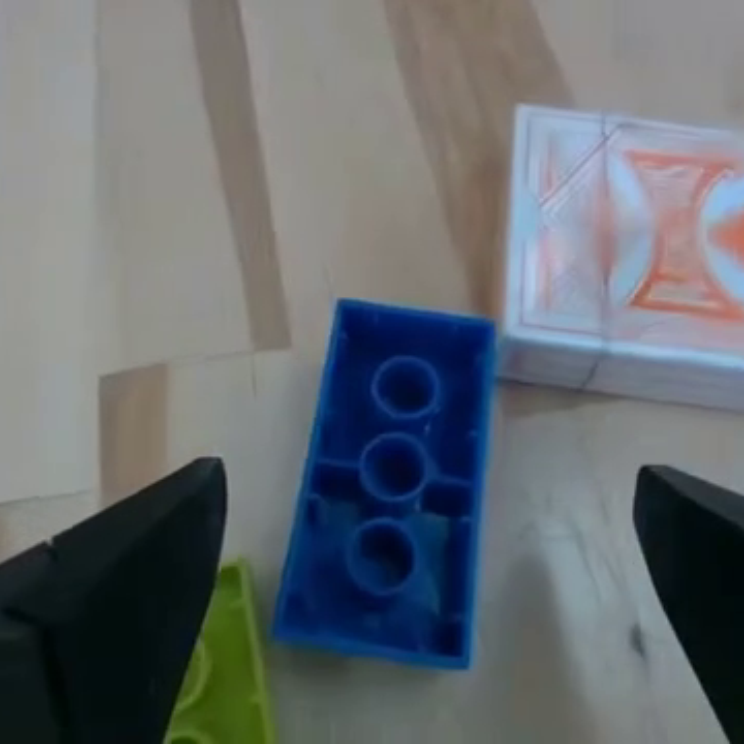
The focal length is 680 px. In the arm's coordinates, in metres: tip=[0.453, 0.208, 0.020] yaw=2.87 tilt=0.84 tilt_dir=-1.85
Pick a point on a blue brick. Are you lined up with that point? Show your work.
Blue brick: pixel (389, 490)
Spot straight below the gripper: (430, 508)
Gap right in the picture ≈ -0.007 m
Gap up in the picture ≈ 0.003 m
Picture right, in the arm's axes = (cos(yaw), sin(yaw)) = (cos(2.87), sin(2.87)) = (-0.963, 0.268)
Picture up, in the arm's axes = (-sin(yaw), cos(yaw)) = (-0.268, -0.963)
Move = gap right × picture right + gap up × picture up = -0.007 × (-0.963, 0.268) + 0.003 × (-0.268, -0.963) = (0.006, -0.005) m
New position = tip + move = (0.453, 0.208) + (0.006, -0.005) = (0.459, 0.203) m
Distance to move = √(0.006² + (-0.005)²) = 0.008 m
Lined up (within 0.02 m)? 0.008 < 0.02, so yes
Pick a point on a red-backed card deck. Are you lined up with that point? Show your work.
Red-backed card deck: pixel (716, 257)
Spot straight below the gripper: (430, 508)
Gap right in the picture ≈ 0.064 m
Gap up in the picture ≈ 0.056 m
Picture right, in the arm's axes = (cos(yaw), sin(yaw)) = (cos(2.87), sin(2.87)) = (-0.963, 0.268)
Picture up, in the arm's axes = (-sin(yaw), cos(yaw)) = (-0.268, -0.963)
Move = gap right × picture right + gap up × picture up = 0.064 × (-0.963, 0.268) + 0.056 × (-0.268, -0.963) = (-0.077, -0.037) m
New position = tip + move = (0.453, 0.208) + (-0.077, -0.037) = (0.376, 0.171) m
Distance to move = √((-0.077)² + (-0.037)²) = 0.085 m
Lined up (within 0.02 m)? 0.085 ≥ 0.02, so no
